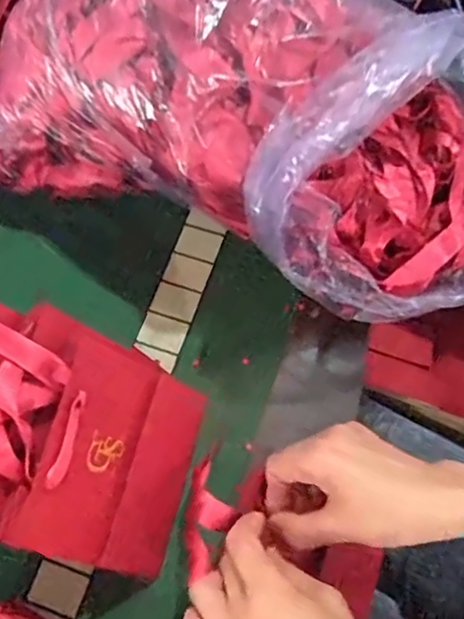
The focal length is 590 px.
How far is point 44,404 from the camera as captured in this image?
370 millimetres

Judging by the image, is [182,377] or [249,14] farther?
[182,377]

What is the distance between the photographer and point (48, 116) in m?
0.48

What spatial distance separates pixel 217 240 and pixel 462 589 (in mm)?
382

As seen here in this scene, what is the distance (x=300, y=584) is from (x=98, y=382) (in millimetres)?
185

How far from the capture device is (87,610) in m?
0.43

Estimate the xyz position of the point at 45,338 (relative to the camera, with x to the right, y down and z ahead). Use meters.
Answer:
(-0.125, 0.020, 0.385)

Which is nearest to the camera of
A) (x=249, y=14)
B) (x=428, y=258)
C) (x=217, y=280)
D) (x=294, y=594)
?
(x=294, y=594)

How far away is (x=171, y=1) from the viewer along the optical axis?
423mm

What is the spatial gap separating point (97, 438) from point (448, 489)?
231 mm

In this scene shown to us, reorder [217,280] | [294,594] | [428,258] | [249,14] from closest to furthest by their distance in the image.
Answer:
[294,594] < [249,14] < [428,258] < [217,280]

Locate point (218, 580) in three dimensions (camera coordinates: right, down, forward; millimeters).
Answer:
(-9, 173, 370)

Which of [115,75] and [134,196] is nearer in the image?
[115,75]

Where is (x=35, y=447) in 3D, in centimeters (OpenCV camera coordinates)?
(-12.4, 8.7, 36.1)

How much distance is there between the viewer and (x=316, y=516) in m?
0.38

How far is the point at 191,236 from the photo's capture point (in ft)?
1.79

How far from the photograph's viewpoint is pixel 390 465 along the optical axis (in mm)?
379

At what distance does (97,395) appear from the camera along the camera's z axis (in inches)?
15.84

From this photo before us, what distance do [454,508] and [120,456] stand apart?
0.723 ft

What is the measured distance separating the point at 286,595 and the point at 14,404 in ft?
0.66

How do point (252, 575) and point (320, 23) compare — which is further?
point (320, 23)

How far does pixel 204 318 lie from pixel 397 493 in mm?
225

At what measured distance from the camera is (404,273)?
477mm
